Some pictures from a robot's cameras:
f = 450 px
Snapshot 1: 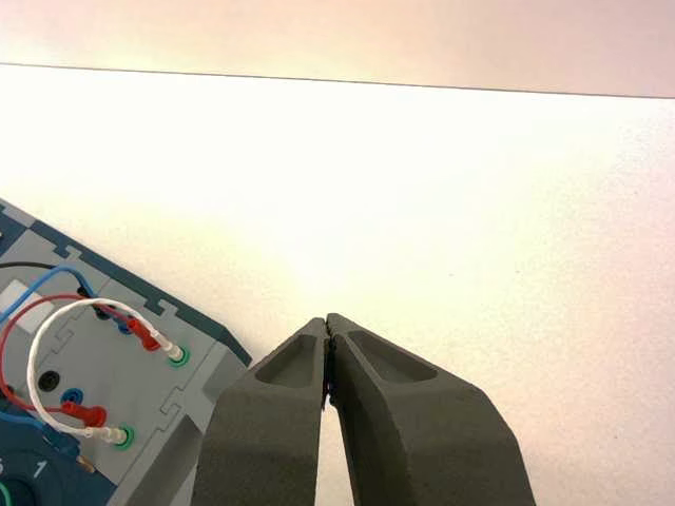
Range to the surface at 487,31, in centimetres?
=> 43.3 cm
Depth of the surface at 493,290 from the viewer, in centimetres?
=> 37.7 cm
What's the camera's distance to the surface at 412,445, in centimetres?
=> 7.2 cm
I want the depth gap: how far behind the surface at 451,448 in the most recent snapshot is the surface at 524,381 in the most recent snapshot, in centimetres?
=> 26.8 cm
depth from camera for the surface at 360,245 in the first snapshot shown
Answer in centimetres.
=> 40.8 cm
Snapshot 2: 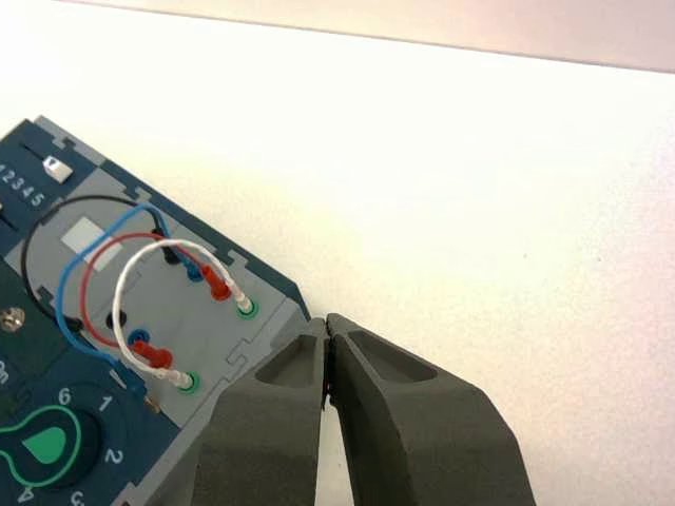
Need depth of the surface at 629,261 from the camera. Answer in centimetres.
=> 36.1 cm
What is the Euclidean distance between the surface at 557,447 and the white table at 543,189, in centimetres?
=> 20.6 cm
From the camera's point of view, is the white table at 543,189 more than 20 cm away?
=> yes
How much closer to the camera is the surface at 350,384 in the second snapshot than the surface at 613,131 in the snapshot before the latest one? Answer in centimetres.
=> 33.7 cm
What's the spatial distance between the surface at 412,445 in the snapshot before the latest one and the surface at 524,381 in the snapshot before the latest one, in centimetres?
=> 30.3 cm
